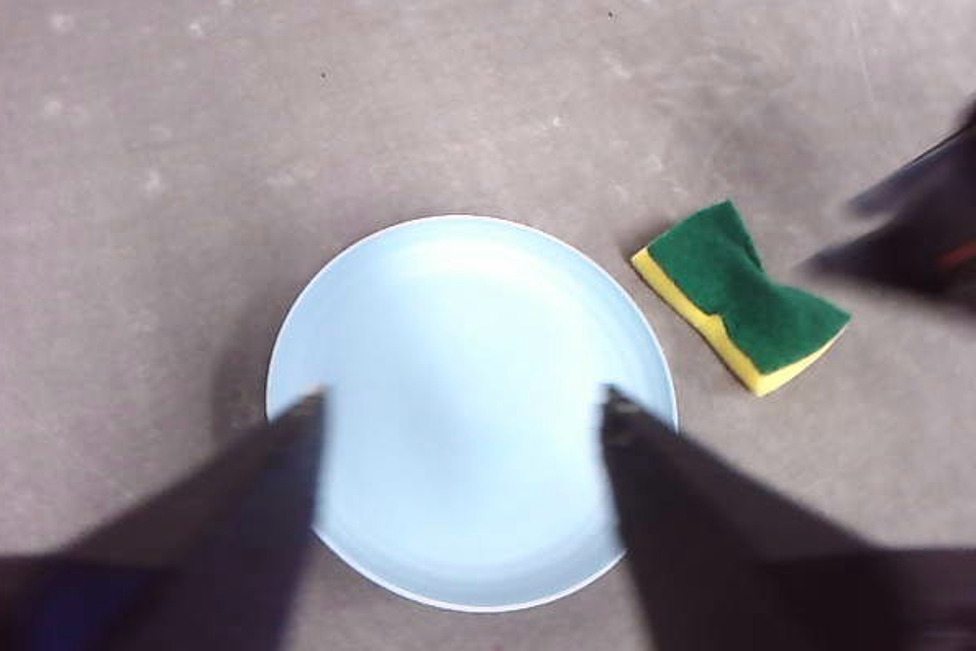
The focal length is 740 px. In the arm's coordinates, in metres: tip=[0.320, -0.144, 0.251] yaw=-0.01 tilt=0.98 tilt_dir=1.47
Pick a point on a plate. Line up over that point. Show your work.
Plate: pixel (463, 336)
Spot straight below the gripper: (392, 635)
Error right in the picture ≈ 0.031 m
Error up in the picture ≈ 0.143 m
Picture right, in the arm's axes = (cos(yaw), sin(yaw)) = (cos(-0.01), sin(-0.01)) = (1.000, -0.010)
Picture up, in the arm's axes = (-sin(yaw), cos(yaw)) = (0.010, 1.000)
Move = error right × picture right + error up × picture up = 0.031 × (1.000, -0.010) + 0.143 × (0.010, 1.000) = (0.032, 0.143) m
Target = tip + move = (0.320, -0.144) + (0.032, 0.143) = (0.352, -0.001) m
Distance to move = √(0.032² + 0.143²) = 0.147 m
Lined up already (within 0.02 m)? 0.147 ≥ 0.02, so no
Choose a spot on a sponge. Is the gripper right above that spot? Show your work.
Sponge: pixel (770, 328)
Spot straight below the gripper: (392, 635)
Error right in the picture ≈ 0.193 m
Error up in the picture ≈ 0.146 m
Picture right, in the arm's axes = (cos(yaw), sin(yaw)) = (cos(-0.01), sin(-0.01)) = (1.000, -0.010)
Picture up, in the arm's axes = (-sin(yaw), cos(yaw)) = (0.010, 1.000)
Move = error right × picture right + error up × picture up = 0.193 × (1.000, -0.010) + 0.146 × (0.010, 1.000) = (0.194, 0.144) m
Target = tip + move = (0.320, -0.144) + (0.194, 0.144) = (0.514, 0.000) m
Distance to move = √(0.194² + 0.144²) = 0.242 m
Lined up (within 0.02 m)? 0.242 ≥ 0.02, so no
